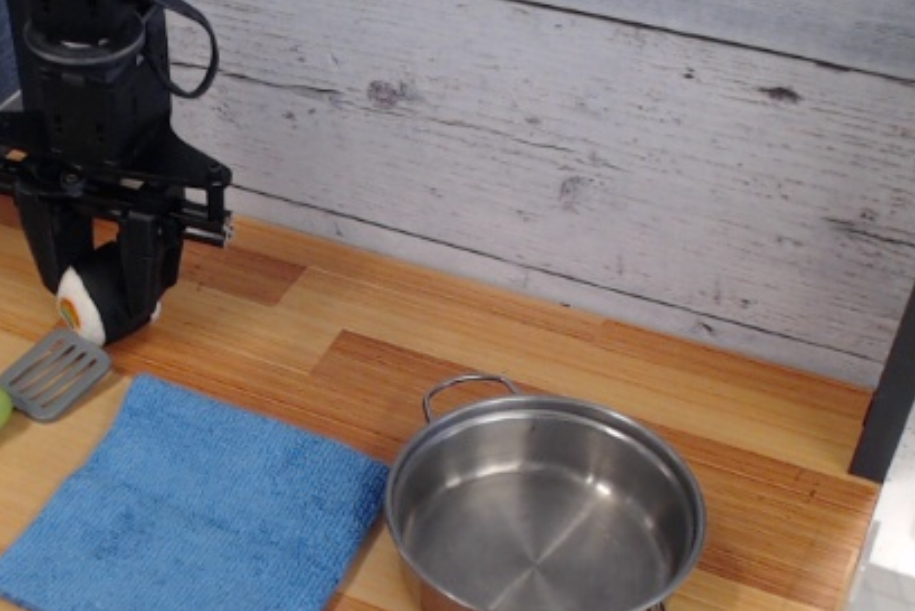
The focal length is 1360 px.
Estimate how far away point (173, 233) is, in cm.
49.5
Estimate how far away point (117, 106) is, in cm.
46.4
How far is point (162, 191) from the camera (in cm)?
48.7
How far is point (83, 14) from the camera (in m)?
0.44
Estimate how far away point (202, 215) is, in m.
0.49
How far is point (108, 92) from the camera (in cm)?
45.6
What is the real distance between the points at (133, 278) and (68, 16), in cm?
10.0
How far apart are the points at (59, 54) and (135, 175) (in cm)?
5.1
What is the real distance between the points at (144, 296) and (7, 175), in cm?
6.7
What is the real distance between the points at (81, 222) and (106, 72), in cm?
8.7
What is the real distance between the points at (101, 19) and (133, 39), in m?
0.01
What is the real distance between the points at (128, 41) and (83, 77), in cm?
1.9
